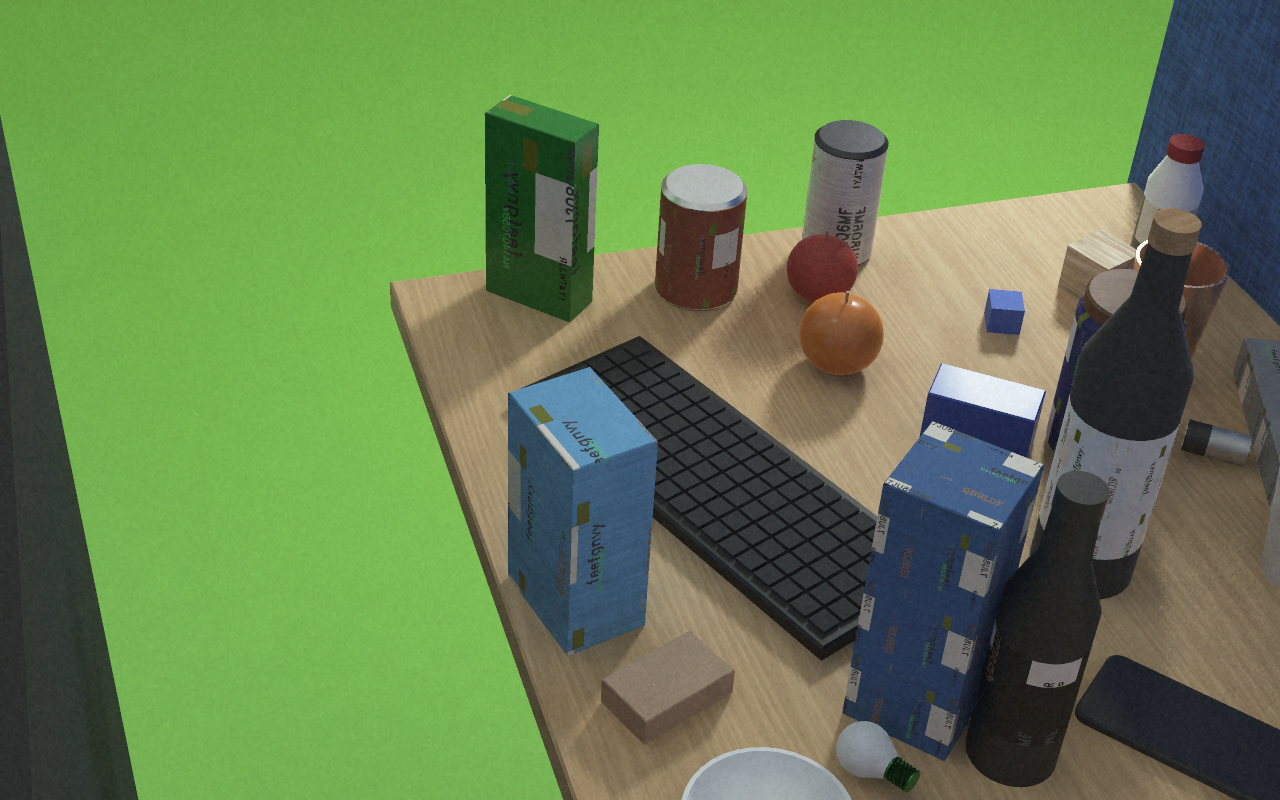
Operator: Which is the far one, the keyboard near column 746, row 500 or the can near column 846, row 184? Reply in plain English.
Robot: The can is more distant.
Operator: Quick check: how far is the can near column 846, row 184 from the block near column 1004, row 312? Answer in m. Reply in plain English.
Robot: Estimated: 0.18 m.
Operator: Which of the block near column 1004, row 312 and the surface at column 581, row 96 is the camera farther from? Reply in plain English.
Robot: the surface at column 581, row 96
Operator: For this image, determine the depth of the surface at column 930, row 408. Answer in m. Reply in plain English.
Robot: Maybe 1.37 m.
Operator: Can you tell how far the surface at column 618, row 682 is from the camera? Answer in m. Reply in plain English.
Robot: It's about 1.14 m away.
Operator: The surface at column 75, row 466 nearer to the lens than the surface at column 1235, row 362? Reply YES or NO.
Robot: NO
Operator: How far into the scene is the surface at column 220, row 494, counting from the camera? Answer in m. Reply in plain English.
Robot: About 2.55 m from the camera.
